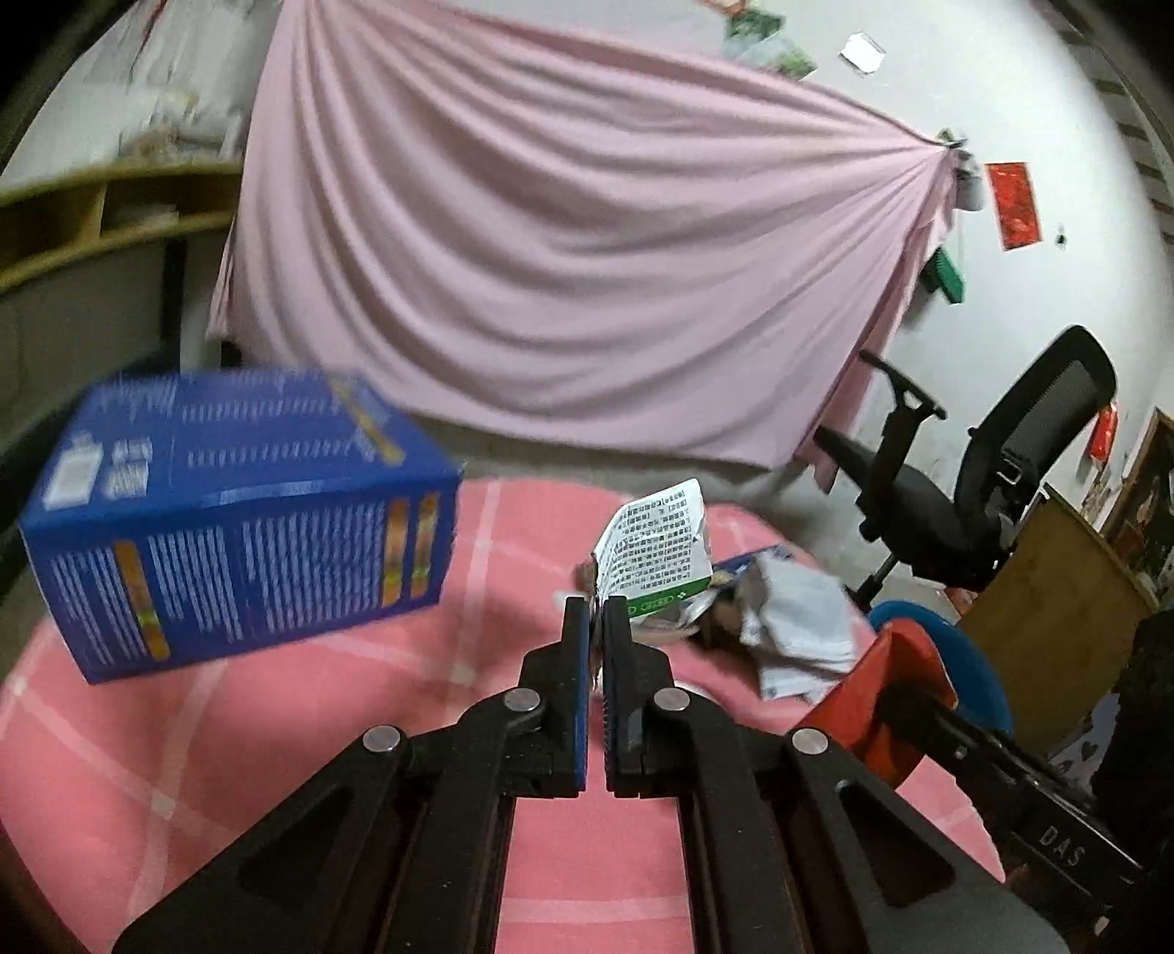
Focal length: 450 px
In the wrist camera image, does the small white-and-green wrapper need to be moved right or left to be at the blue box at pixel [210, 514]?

Left.

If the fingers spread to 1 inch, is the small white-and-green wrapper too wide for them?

Yes.

